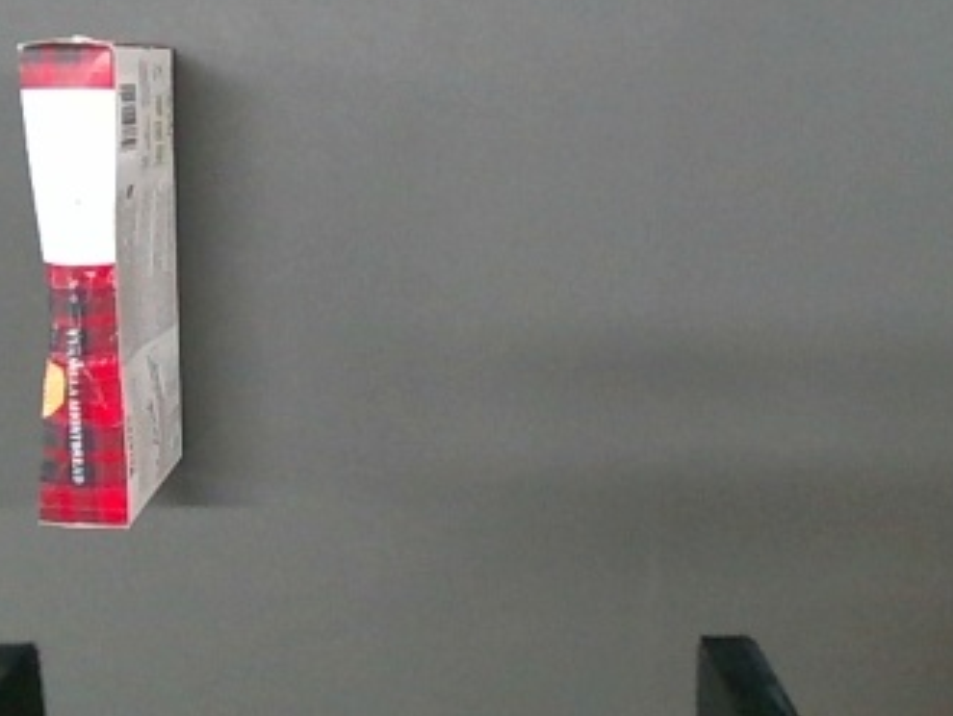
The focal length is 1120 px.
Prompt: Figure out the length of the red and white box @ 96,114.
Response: roughly 7.8 inches

